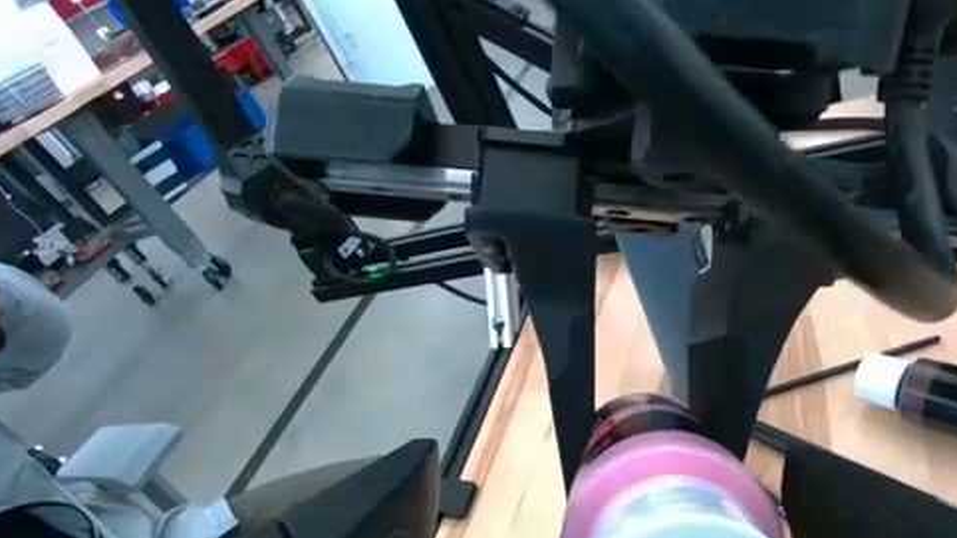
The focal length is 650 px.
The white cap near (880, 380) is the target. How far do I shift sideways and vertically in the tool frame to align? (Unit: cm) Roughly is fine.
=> right 16 centimetres, down 7 centimetres
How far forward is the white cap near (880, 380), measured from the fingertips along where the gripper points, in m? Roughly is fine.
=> 0.21 metres
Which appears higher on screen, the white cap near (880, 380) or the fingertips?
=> the white cap near (880, 380)
